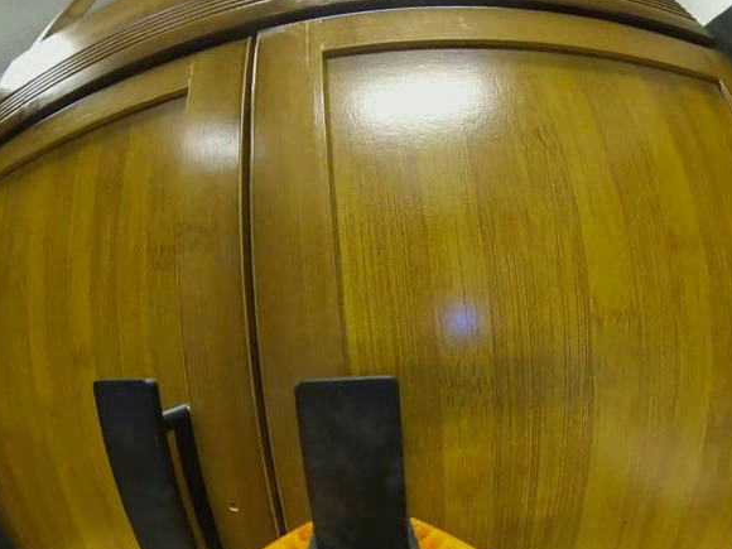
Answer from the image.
[request] How far is the spot at pixel x=321, y=216 from me, looking through this camera? I need it in inches. Answer in JSON.
[reply] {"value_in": 6.4}
[request] Could you tell me how far apart the spot at pixel x=242, y=208 and the spot at pixel x=206, y=121 really are? I need it in inches. Answer in JSON.
[reply] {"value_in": 2.4}
[request] Tell me: the spot at pixel x=506, y=340 or the spot at pixel x=206, y=121, which is nearer the camera? Answer in JSON.
[reply] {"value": "spot at pixel x=506, y=340"}
[request] The spot at pixel x=182, y=134 — depth? I need it in inches. Answer in JSON.
[reply] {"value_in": 7.0}
[request] Along the viewing direction, how far away is the spot at pixel x=242, y=208? I need it in inches. Answer in JSON.
[reply] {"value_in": 6.5}
[request] In this photo, does the spot at pixel x=263, y=303 lie less than 10 inches from the point the shot was taken from? Answer in JSON.
[reply] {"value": true}
[request] distance camera the spot at pixel x=674, y=457
I need it in inches. Answer in JSON.
[reply] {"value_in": 5.2}
